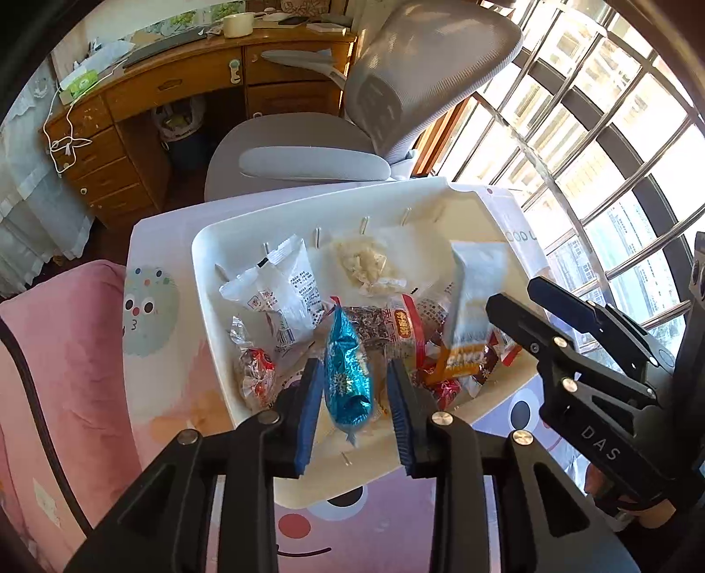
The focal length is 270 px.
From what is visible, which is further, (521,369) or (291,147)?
(291,147)

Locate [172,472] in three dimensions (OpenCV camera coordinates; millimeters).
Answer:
(-49, 48, 51)

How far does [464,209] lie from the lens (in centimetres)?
31.0

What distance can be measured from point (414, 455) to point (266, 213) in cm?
22.7

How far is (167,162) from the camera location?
101.9 centimetres

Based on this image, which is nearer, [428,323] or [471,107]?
[428,323]

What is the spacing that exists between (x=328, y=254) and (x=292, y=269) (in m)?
0.092

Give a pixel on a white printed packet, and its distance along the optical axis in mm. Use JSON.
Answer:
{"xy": [276, 290], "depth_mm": 219}

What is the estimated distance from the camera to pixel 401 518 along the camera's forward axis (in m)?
0.225

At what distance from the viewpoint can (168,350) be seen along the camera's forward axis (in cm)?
25.0

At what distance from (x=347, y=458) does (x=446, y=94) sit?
1.684ft

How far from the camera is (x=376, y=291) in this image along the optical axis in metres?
0.291

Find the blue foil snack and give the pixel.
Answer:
(347, 378)

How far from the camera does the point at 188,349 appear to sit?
0.837 ft

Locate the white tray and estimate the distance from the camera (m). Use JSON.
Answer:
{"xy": [206, 260], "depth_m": 0.227}

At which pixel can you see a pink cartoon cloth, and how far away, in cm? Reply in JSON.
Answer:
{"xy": [352, 519], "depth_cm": 21.9}

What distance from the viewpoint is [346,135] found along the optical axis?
0.684 metres

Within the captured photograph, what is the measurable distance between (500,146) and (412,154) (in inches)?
10.47

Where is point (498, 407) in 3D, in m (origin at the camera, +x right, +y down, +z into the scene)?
(0.186, 0.137, 0.287)

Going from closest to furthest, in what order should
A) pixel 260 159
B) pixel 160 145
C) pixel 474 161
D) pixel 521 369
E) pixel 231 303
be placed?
1. pixel 231 303
2. pixel 521 369
3. pixel 260 159
4. pixel 474 161
5. pixel 160 145

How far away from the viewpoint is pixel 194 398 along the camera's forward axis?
0.239m
